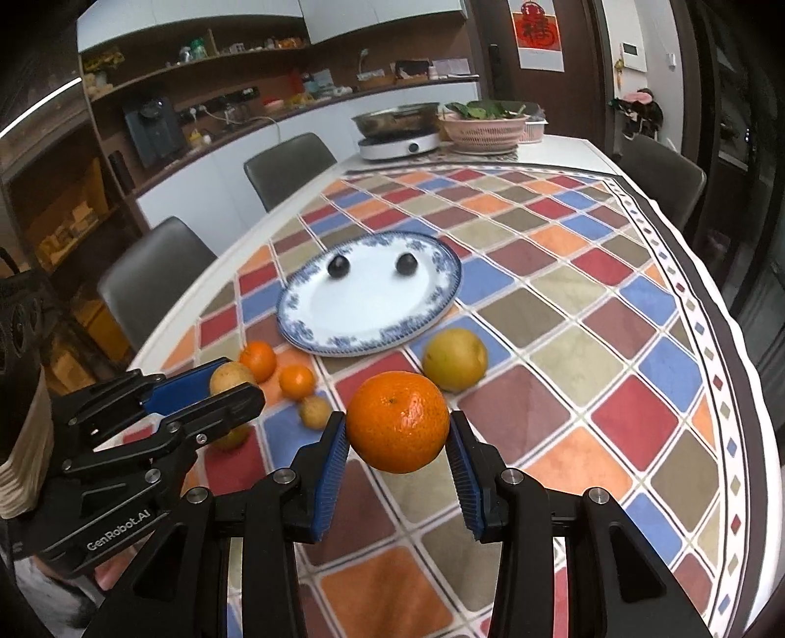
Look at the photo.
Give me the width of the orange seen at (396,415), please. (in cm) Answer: 3.7 cm.
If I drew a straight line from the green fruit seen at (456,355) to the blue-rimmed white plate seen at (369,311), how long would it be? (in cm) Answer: 13.7 cm.
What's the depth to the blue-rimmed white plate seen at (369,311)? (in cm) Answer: 31.7 cm.
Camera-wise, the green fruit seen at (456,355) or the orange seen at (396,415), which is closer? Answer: The orange.
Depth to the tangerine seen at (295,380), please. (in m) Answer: 0.244 m.
